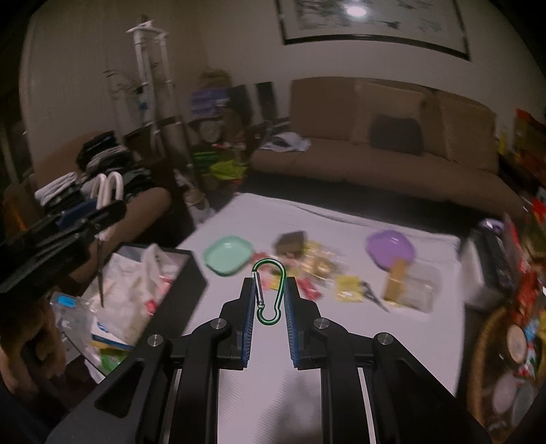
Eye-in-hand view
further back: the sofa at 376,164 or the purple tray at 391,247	sofa
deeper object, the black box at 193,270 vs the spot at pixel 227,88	spot at pixel 227,88
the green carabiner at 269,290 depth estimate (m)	0.47
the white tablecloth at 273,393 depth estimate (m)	0.28
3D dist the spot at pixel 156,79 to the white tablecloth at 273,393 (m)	1.85
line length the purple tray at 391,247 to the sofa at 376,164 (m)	0.70
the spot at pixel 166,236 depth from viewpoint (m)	1.11
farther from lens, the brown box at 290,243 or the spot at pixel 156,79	spot at pixel 156,79
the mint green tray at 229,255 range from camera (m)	0.59
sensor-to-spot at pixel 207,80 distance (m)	1.66
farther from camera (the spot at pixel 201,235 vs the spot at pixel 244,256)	spot at pixel 201,235
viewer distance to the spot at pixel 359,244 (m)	0.55
